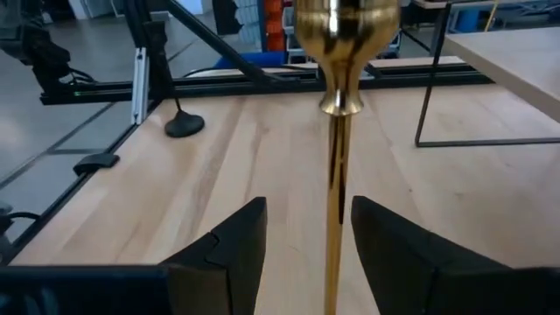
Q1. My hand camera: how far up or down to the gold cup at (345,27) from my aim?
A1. The up/down offset of the gold cup at (345,27) from the tool axis, in the gripper's own frame, is 6.1 centimeters up.

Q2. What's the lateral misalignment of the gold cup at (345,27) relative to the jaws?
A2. The off-center distance of the gold cup at (345,27) from the gripper centerline is 0.4 centimeters to the right.

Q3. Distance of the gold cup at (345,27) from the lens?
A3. The camera depth at the gold cup at (345,27) is 6.3 centimeters.

